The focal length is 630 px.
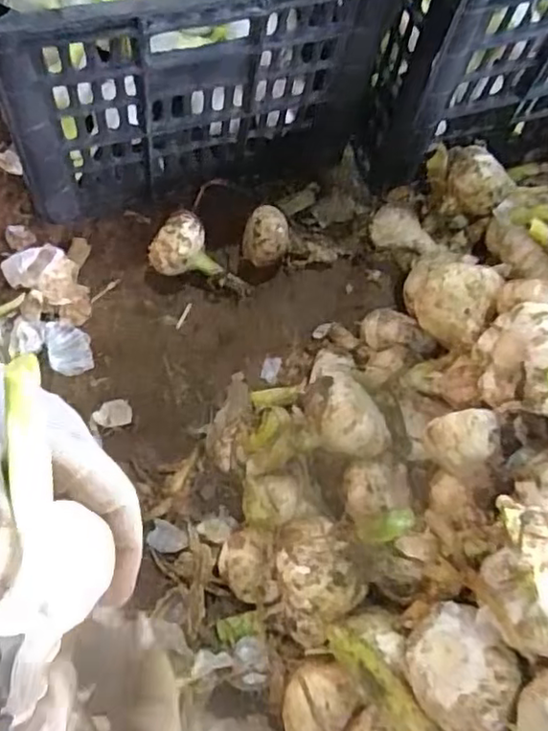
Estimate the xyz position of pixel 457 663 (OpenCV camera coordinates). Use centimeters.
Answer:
(8.7, 14.2, 33.8)

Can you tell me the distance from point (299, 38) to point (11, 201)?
29.9 cm

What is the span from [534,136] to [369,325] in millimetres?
258

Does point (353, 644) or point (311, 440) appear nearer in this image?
point (353, 644)

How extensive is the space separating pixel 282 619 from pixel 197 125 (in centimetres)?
36.9

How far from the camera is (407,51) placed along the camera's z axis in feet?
1.544

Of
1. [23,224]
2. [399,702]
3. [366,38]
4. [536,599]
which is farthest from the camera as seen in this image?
[23,224]

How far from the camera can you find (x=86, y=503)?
266 mm

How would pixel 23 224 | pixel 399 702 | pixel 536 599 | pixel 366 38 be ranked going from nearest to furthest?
pixel 536 599
pixel 399 702
pixel 366 38
pixel 23 224

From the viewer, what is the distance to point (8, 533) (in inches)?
8.97

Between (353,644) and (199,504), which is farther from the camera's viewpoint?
(199,504)

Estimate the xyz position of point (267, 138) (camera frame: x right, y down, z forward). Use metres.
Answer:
(-0.007, -0.207, 0.550)

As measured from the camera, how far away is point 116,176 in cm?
53.7

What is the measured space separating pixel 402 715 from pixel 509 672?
2.31 inches

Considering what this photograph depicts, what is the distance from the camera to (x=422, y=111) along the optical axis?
1.561 ft

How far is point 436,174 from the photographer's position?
509 mm

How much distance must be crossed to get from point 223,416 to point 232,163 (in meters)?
0.237

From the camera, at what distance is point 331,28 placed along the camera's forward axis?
438 mm

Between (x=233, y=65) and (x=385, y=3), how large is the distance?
0.119 meters

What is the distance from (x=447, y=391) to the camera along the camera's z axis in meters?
0.429

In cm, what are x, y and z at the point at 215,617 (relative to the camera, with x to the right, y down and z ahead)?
(-4.2, 16.6, 44.4)

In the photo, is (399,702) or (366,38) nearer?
(399,702)

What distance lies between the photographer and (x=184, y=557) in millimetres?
455
